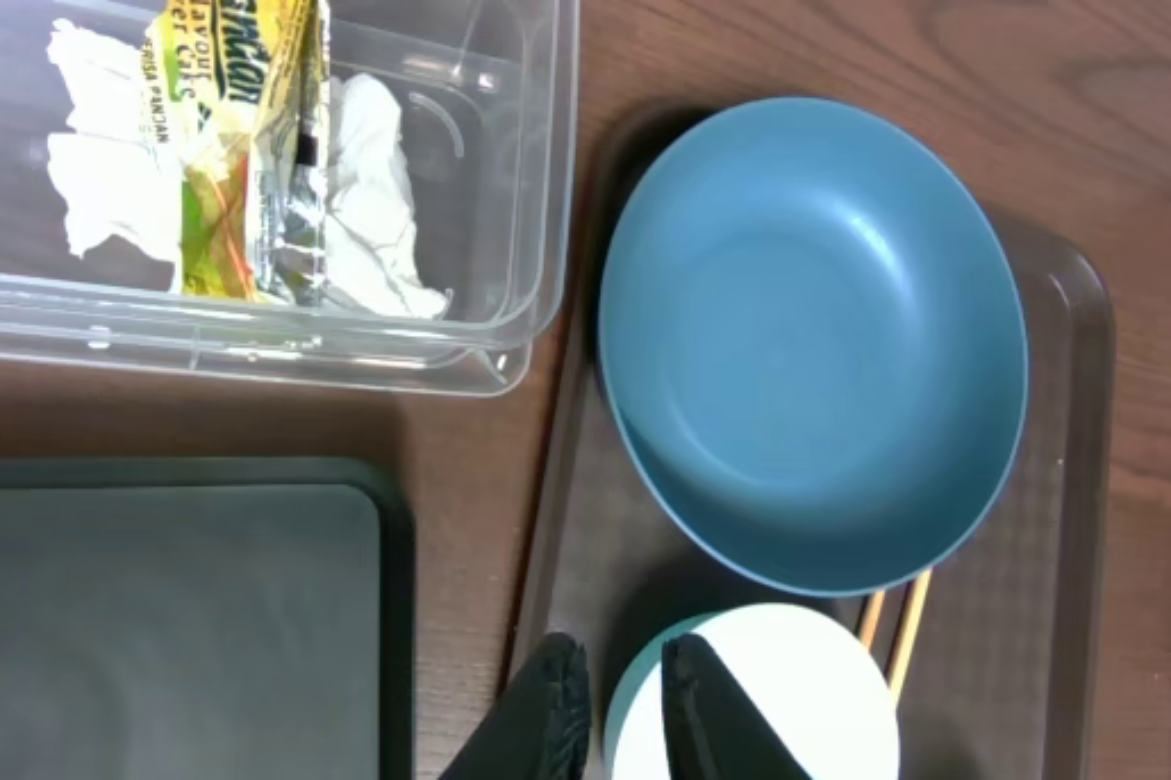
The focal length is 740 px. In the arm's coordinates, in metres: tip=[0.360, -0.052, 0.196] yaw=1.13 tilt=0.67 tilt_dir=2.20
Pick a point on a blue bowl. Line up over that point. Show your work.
Blue bowl: pixel (810, 328)
Where the gripper would land: (425, 554)
Error right in the picture ≈ 0.171 m
Error up in the picture ≈ 0.103 m
Picture right, in the arm's axes = (cos(yaw), sin(yaw)) = (cos(1.13), sin(1.13)) = (0.427, 0.904)
Picture up, in the arm's axes = (-sin(yaw), cos(yaw)) = (-0.904, 0.427)
Move = error right × picture right + error up × picture up = 0.171 × (0.427, 0.904) + 0.103 × (-0.904, 0.427) = (-0.020, 0.199) m
Goal = tip + move = (0.360, -0.052) + (-0.020, 0.199) = (0.340, 0.147) m
Distance to move = √((-0.020)² + 0.199²) = 0.200 m
Lined up already (within 0.02 m)? 0.200 ≥ 0.02, so no
